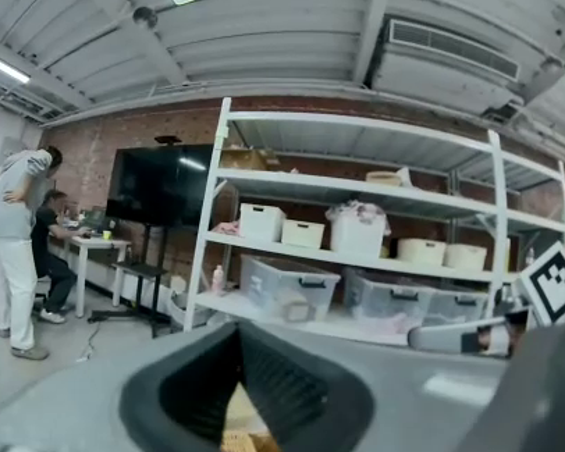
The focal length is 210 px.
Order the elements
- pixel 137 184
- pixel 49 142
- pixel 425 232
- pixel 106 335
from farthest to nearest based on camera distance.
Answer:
pixel 49 142 > pixel 425 232 > pixel 137 184 > pixel 106 335

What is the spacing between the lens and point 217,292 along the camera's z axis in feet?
4.074

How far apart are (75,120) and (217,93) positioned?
2.522m

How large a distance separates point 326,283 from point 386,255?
0.537 metres

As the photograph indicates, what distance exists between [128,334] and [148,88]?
9.928 feet

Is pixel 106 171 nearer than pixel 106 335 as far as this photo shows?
No

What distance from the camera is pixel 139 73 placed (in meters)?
1.862

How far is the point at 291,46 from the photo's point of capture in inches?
66.41

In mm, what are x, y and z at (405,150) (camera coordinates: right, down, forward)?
(978, -567, 1548)

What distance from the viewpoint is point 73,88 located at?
1.782 metres

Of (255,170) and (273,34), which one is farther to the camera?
(273,34)

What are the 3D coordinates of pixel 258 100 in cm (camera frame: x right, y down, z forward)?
(-20.5, -130.4, 198.4)

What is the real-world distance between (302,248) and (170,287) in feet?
4.772

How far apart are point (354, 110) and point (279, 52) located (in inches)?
37.11

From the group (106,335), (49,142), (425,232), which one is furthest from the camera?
(49,142)

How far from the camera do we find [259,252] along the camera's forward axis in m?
1.872

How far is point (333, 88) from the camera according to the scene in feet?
5.947

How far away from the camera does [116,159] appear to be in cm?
154.3

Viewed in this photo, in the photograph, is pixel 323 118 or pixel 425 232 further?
pixel 425 232

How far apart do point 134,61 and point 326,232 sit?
2862 millimetres

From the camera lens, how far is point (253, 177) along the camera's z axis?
49.27 inches

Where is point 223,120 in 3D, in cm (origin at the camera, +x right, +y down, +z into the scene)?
(-38.0, -73.2, 130.1)

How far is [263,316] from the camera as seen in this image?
113.7cm
